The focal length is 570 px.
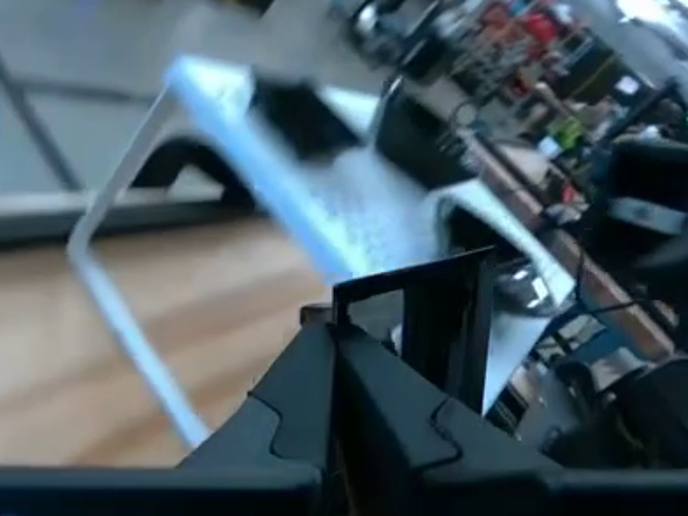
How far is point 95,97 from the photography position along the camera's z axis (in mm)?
2037

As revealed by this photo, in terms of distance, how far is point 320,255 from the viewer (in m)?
0.264

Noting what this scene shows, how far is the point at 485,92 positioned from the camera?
4920 mm

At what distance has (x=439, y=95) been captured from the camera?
5.018 metres

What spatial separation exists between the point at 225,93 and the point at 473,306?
0.206 metres

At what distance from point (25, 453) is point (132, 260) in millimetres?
164

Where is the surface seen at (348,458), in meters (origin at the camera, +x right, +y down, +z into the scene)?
(0.000, 0.031, 0.088)

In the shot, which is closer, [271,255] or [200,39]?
[271,255]

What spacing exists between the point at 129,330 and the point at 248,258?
16.0cm

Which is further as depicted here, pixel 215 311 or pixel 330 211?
pixel 215 311

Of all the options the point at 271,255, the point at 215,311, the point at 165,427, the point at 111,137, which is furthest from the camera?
the point at 111,137

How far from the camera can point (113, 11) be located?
2.651 metres

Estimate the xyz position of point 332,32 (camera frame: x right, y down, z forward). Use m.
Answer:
(-0.115, -2.052, 5.175)

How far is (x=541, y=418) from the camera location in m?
0.599

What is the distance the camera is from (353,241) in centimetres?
27.8

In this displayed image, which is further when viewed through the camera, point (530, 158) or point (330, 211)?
point (530, 158)

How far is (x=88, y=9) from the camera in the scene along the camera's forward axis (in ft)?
8.196

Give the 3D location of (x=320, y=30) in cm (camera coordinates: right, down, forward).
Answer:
(-21.6, -198.3, 495.2)

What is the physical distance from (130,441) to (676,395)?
0.443 metres

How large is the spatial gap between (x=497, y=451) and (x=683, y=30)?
5.171m

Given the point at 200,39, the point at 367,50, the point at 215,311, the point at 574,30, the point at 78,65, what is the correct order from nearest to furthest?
the point at 215,311 → the point at 78,65 → the point at 200,39 → the point at 574,30 → the point at 367,50

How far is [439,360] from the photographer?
134mm

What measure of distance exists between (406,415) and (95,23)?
284.9 cm
